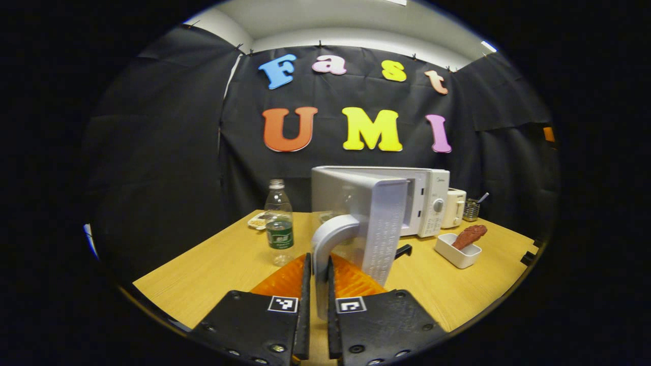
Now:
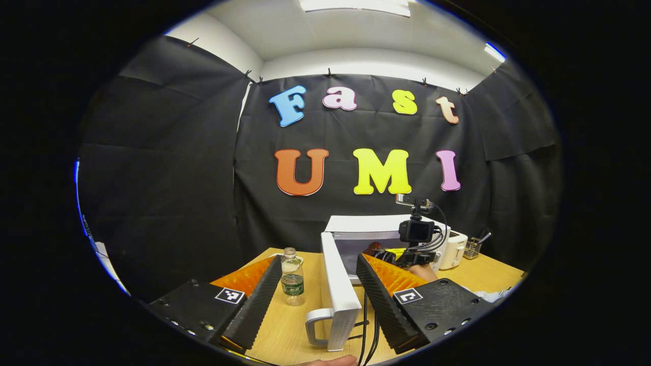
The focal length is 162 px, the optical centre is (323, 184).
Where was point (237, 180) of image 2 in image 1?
[222, 140]
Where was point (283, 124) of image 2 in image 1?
[271, 87]
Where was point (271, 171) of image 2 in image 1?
[258, 129]
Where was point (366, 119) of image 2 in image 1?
[356, 82]
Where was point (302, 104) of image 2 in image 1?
[291, 69]
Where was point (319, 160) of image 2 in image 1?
[308, 117]
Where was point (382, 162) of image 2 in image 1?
[372, 120]
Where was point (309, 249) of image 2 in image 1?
[298, 209]
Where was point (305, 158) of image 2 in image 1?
[293, 115]
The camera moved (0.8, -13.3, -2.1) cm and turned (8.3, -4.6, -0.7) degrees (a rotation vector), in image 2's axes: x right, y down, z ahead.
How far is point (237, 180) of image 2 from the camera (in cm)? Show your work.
Match in image 1: (222, 140)
Lens distortion: too large to triangulate
Depth ≈ 81.8 cm
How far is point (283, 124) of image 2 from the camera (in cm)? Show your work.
Match in image 1: (271, 87)
Lens distortion: too large to triangulate
Depth ≈ 89.9 cm
